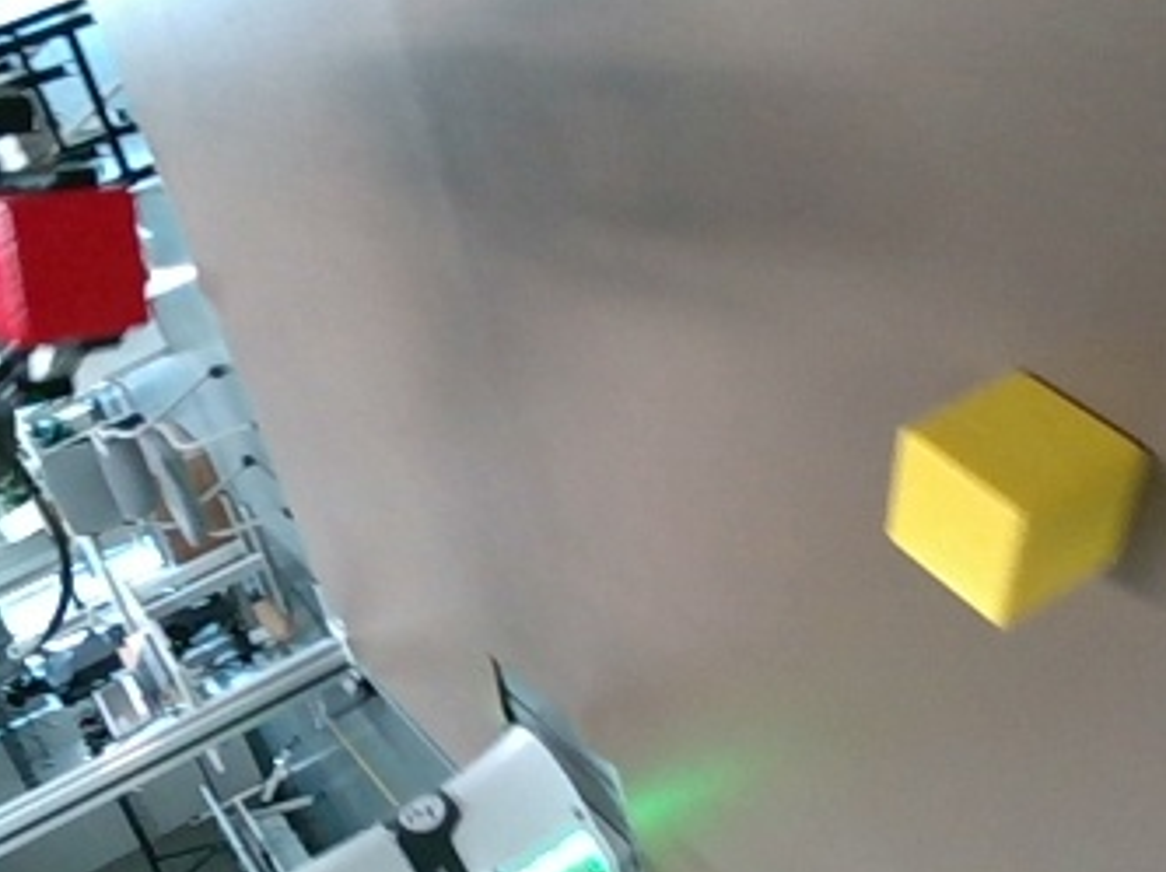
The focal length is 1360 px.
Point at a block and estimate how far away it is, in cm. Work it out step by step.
Position in the image: (1010, 481)
Edges: (922, 419), (1106, 565)
Apparent size = √((1106 - 922)² + (565 - 419)²) = 235 px
True size ≈ 7.0 cm
Distance from the camera = focal length · true size / apparent size = 1360 · 7.0 / 235 = 40.5 cm
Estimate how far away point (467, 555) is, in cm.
105.0
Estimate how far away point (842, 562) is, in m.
0.566
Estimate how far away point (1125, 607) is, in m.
0.427
